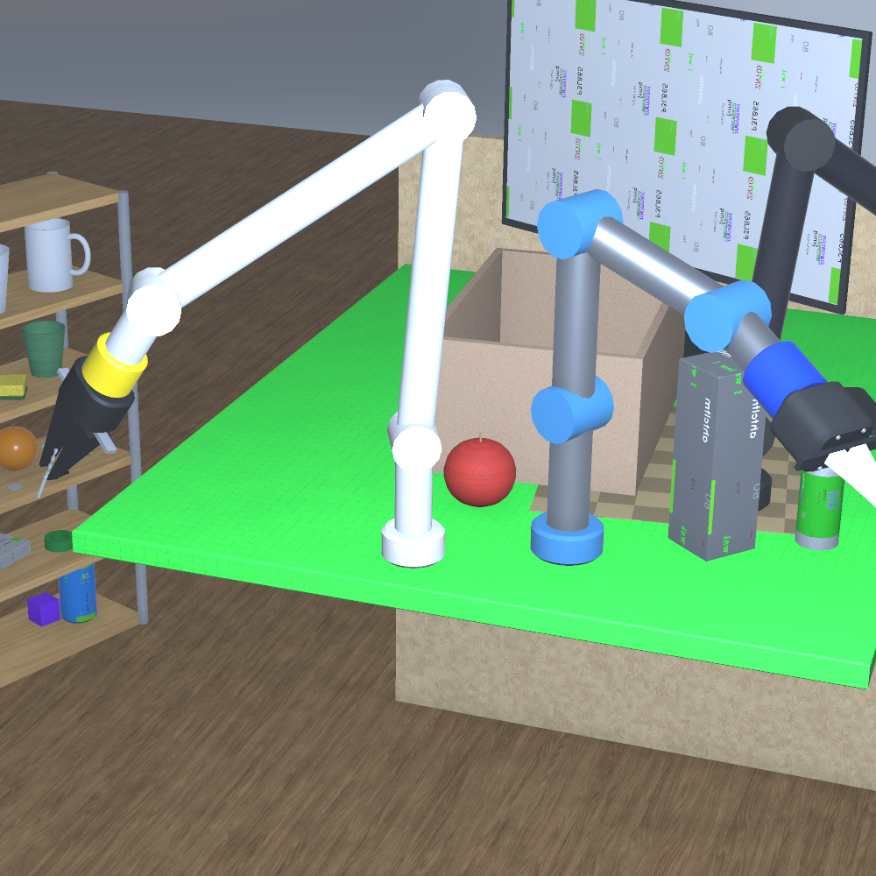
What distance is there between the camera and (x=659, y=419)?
2468mm

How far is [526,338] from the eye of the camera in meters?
2.688

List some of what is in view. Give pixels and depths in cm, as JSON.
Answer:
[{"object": "box", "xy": [715, 458], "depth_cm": 211.9}]

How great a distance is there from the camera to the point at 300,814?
3.137m

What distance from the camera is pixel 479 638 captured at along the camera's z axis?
132.66 inches

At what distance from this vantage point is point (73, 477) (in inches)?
137.80

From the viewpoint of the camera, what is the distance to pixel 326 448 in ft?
8.046

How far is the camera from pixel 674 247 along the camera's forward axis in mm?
2780

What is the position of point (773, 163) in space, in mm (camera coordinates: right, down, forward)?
(444, -364, 2628)

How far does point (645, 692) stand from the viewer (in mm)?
3300

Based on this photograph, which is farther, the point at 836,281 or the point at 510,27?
the point at 510,27

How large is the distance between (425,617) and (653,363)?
1.136 m

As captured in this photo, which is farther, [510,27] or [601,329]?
[510,27]

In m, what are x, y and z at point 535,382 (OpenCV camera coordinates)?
(0.114, -0.065, 2.306)

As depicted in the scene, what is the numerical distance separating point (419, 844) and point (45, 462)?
121.3cm

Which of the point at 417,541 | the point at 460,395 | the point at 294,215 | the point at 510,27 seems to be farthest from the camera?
the point at 510,27

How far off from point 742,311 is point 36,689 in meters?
1.906

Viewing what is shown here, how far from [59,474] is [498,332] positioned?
79.4 centimetres
